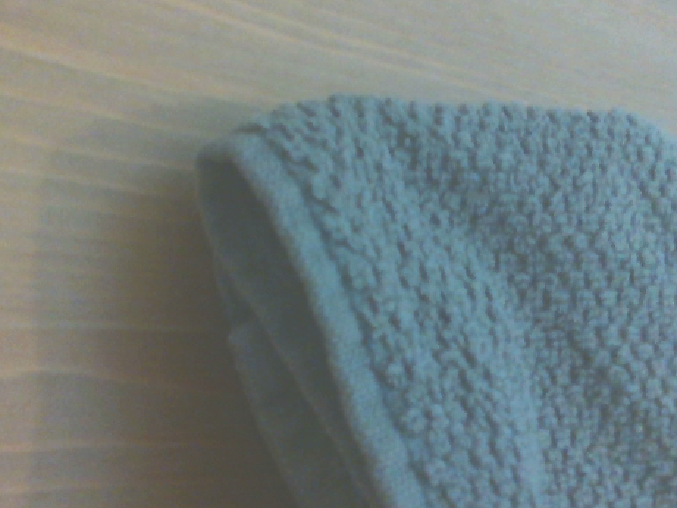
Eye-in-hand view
The spot at pixel (591, 215) — depth, in mm? Use a full sentence.
Answer:
The spot at pixel (591, 215) is at a depth of 176 millimeters.
I want to know how far the spot at pixel (541, 132) is from the camera. In mm, please. Use a full sentence.
Answer:
Relative to the camera, the spot at pixel (541, 132) sits at a depth of 176 millimeters.
is the spot at pixel (198, 336) behind the spot at pixel (642, 16) depth-wise
Answer:
No.
What's the depth of the spot at pixel (237, 53) in this frame, in mm? Use a full sentence.
Answer:
The camera's distance to the spot at pixel (237, 53) comes out to 167 millimeters.
So how far is the spot at pixel (541, 132) from the spot at pixel (466, 127), in mm? Use a full sentence.
Answer:
Taking depth into account, the spot at pixel (541, 132) and the spot at pixel (466, 127) are 20 millimeters apart.
Is the spot at pixel (24, 172) or is the spot at pixel (466, 127) the farther one from the camera? Use a full sentence.
Answer:
Between the spot at pixel (466, 127) and the spot at pixel (24, 172), the one that lies farther from the camera is the spot at pixel (466, 127).
Distance, the spot at pixel (237, 53) to the spot at pixel (591, 215), in mm? Use a full sentence.
Answer:
The spot at pixel (591, 215) lies at a distance from the spot at pixel (237, 53) of about 75 millimeters.
Quick check: how far is the spot at pixel (198, 336) from the spot at pixel (24, 172), in mm? Use a full sentence.
Answer:
The distance of the spot at pixel (198, 336) from the spot at pixel (24, 172) is about 38 millimeters.
